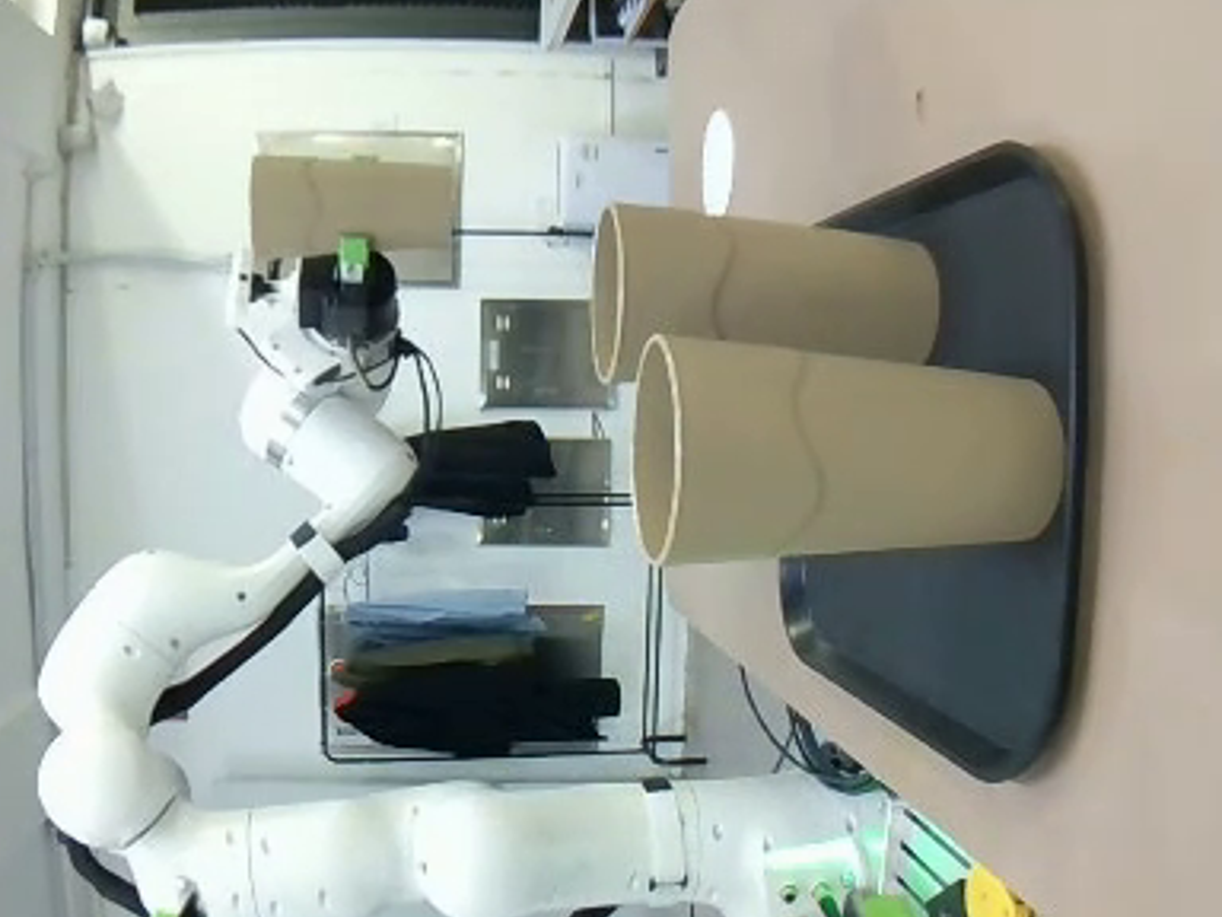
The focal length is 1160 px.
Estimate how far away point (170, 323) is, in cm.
414.7
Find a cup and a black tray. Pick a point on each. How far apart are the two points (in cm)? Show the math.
Cup: pixel (676, 275), depth ≈ 48.8 cm
Black tray: pixel (953, 641), depth ≈ 50.8 cm
Gap in the image plane ≈ 20.8 cm
Depth gap = 50.8 − 48.8 = 2.0 cm
Straight-line distance = √(gap in the image plane² + depth gap²) = √(20.8² + 2.0²) = 20.9 cm
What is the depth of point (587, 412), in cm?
420.4
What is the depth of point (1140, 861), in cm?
35.7
